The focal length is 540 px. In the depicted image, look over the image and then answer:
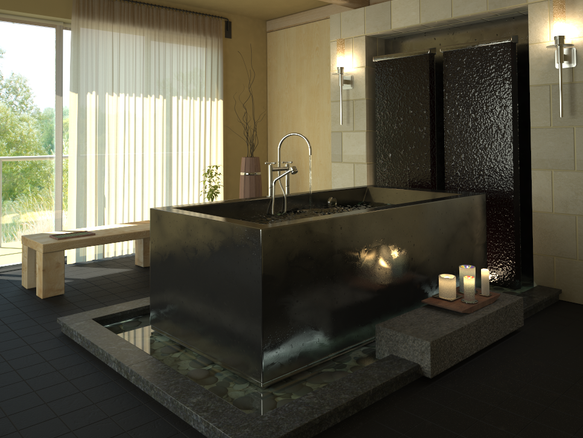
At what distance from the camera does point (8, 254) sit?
4.88 m

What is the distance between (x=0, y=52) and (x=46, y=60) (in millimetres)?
377

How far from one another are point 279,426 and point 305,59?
4588mm

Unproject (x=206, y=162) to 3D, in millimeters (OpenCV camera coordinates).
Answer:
(-939, -630, 5928)

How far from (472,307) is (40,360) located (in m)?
2.40

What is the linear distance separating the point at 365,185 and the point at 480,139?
4.01 ft

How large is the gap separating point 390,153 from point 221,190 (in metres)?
2.15

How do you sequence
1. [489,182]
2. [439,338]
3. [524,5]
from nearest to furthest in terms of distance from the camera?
[439,338], [524,5], [489,182]

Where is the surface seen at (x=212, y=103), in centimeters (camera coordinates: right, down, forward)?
(-87, -128, 589)

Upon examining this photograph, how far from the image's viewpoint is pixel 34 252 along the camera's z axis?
4.30m

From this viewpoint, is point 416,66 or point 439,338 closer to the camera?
point 439,338

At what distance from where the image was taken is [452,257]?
3.63 m

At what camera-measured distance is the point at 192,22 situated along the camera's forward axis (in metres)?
5.62

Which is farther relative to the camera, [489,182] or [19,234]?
[19,234]

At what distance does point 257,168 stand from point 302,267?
2937mm

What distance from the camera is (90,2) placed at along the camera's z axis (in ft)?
16.1

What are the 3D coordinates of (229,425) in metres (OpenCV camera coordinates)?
(-0.25, 0.82, 2.15)

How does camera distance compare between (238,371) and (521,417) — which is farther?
(238,371)

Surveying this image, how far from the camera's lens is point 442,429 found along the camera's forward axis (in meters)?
2.25

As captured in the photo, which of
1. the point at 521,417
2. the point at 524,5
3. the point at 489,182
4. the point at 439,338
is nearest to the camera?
the point at 521,417

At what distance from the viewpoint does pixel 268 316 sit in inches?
100

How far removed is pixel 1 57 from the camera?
4.64 metres

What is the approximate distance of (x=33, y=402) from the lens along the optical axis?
250 cm
